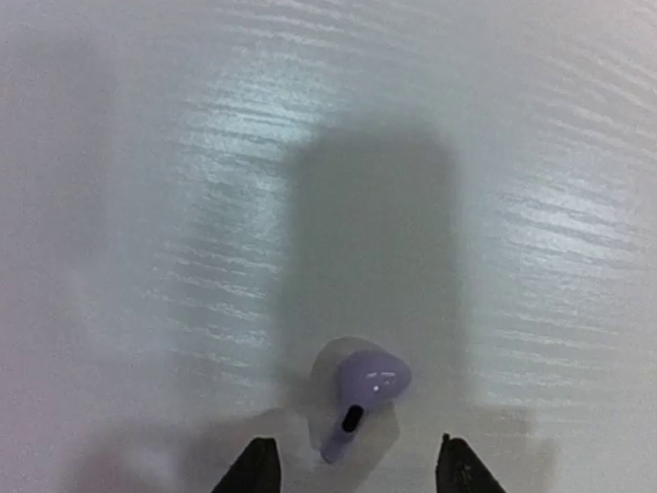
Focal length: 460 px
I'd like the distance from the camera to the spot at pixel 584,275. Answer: 0.107 metres.
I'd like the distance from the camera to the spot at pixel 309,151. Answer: 0.101 metres.
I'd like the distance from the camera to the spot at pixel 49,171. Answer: 0.100 metres.
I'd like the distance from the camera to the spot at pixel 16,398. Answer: 0.109 metres.
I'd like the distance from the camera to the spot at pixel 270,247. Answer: 0.104 metres.
